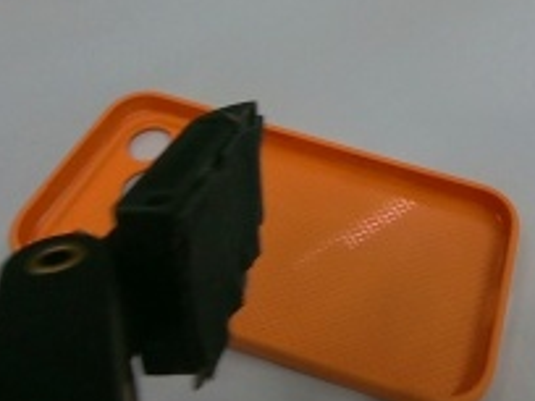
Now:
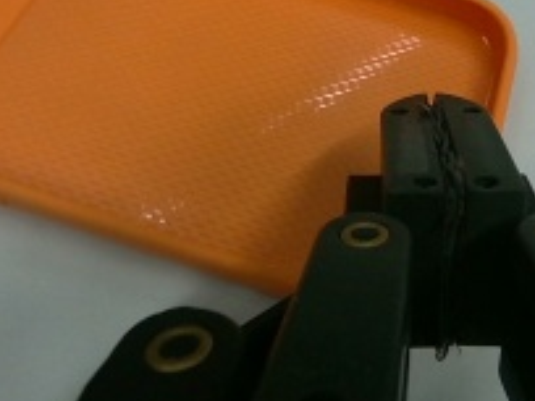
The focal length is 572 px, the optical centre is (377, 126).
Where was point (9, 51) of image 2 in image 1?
hidden
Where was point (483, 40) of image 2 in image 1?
[497, 217]
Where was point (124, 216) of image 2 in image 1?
[266, 340]
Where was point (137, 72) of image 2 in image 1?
[269, 242]
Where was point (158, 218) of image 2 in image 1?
[288, 342]
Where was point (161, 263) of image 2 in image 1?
[290, 372]
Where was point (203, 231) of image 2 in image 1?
[316, 351]
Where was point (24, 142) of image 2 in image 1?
hidden
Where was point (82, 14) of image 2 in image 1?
hidden
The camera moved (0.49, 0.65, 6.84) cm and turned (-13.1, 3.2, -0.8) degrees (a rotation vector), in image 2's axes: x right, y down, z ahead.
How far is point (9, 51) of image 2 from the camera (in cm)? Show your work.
In image 1: hidden, so can't triangulate
Estimated depth ~ 12.2 cm
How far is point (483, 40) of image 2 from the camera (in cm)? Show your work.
In image 1: (497, 217)
Lens distortion: small
Corrected for the turn = (497, 217) rotated by (13.1, -3.2, 0.8) degrees = (462, 87)
Parallax in y = 87 - 40 = 47 px
Pixels from centre = 87 - 126 = -39 px
Depth = (focal length * move down - pixels from centre * move ahead) / parallax = (572 * 0.65 - (-39) * 6.84) / 47 = (371.8 - (-266.76)) / 47 = 638.56 / 47 = 13.6 cm
